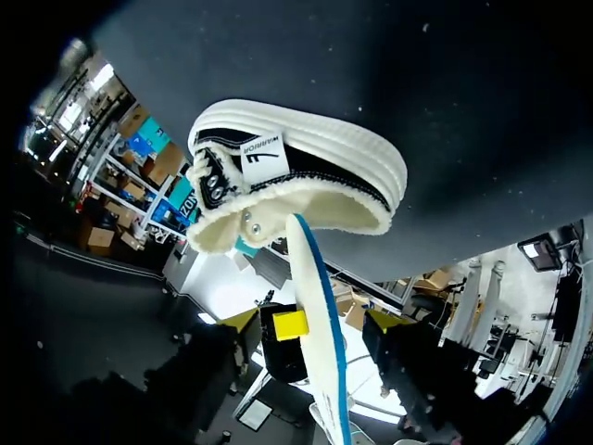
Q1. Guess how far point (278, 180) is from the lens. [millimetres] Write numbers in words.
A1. one hundred twenty-one millimetres

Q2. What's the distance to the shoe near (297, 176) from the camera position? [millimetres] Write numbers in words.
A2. one hundred eighteen millimetres

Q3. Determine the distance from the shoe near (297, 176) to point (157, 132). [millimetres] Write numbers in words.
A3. one thousand five hundred twenty millimetres

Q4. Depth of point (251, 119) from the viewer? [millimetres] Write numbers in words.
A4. one hundred thirty-five millimetres

